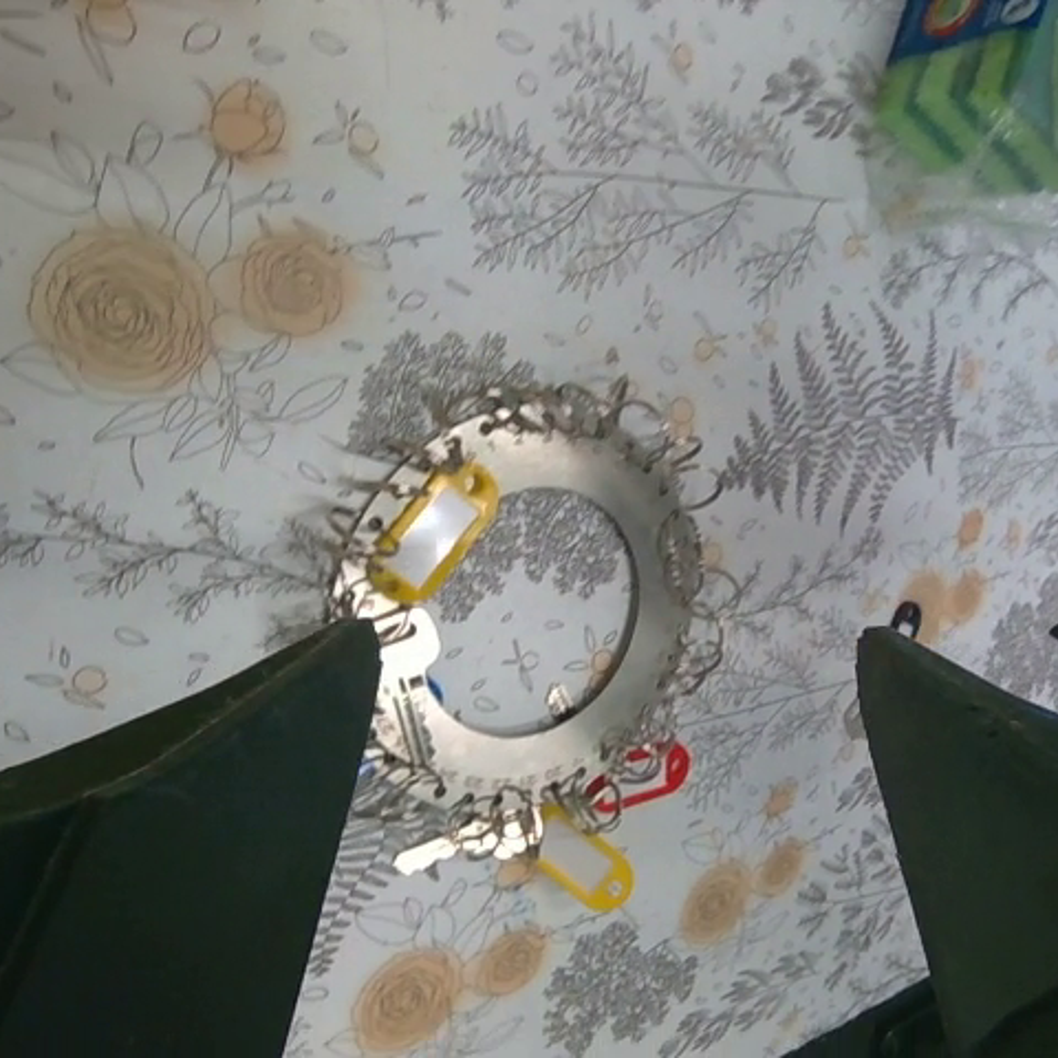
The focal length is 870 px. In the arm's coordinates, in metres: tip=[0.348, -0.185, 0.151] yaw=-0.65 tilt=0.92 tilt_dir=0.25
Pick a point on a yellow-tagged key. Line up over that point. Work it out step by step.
Yellow-tagged key: pixel (422, 549)
Where the gripper would land: (334, 528)
Error right in the image ≈ 0.023 m
Error up in the image ≈ -0.009 m
Image right, in the arm's axes = (cos(yaw), sin(yaw)) = (cos(-0.65), sin(-0.65)) = (0.796, -0.605)
Image up, in the arm's axes = (-sin(yaw), cos(yaw)) = (0.605, 0.796)
Move = error right × image right + error up × image up = 0.023 × (0.796, -0.605) + (-0.009) × (0.605, 0.796) = (0.013, -0.021) m
New position = tip + move = (0.348, -0.185) + (0.013, -0.021) = (0.361, -0.206) m
Length of the move = √(0.013² + (-0.021)²) = 0.025 m
Lined up before moving (within 0.02 m)? 0.025 ≥ 0.02, so no
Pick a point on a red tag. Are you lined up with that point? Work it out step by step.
Red tag: pixel (671, 776)
Where the gripper would land: (334, 528)
Error right in the image ≈ 0.130 m
Error up in the image ≈ -0.118 m
Image right, in the arm's axes = (cos(yaw), sin(yaw)) = (cos(-0.65), sin(-0.65)) = (0.796, -0.605)
Image up, in the arm's axes = (-sin(yaw), cos(yaw)) = (0.605, 0.796)
Move = error right × image right + error up × image up = 0.130 × (0.796, -0.605) + (-0.118) × (0.605, 0.796) = (0.032, -0.173) m
New position = tip + move = (0.348, -0.185) + (0.032, -0.173) = (0.380, -0.358) m
Length of the move = √(0.032² + (-0.173)²) = 0.176 m
Lined up (within 0.02 m)? 0.176 ≥ 0.02, so no
